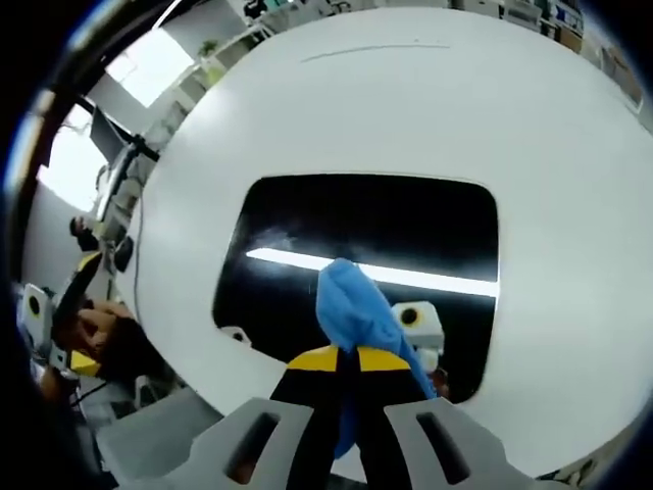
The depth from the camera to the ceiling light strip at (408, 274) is 134 mm.
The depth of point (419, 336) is 114 mm.
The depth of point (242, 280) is 178 mm.
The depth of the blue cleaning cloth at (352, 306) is 112 mm.
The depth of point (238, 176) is 235 mm.
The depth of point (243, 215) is 202 mm.
